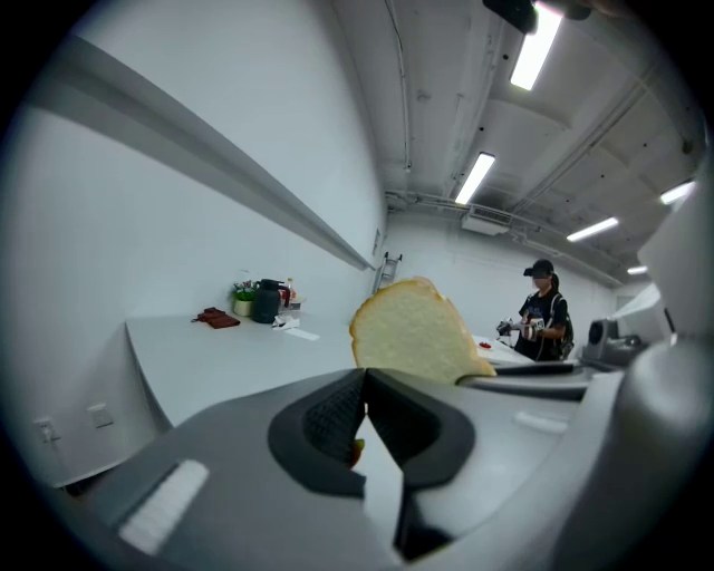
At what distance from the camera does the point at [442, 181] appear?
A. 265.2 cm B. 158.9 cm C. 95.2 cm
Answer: A
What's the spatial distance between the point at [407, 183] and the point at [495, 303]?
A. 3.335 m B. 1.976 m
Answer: A
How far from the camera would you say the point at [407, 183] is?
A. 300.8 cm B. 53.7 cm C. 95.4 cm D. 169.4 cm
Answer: A
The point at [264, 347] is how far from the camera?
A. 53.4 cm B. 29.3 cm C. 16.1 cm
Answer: A
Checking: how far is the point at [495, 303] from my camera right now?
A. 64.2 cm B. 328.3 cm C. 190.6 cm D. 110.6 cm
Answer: B
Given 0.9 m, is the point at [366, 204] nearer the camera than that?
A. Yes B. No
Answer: B
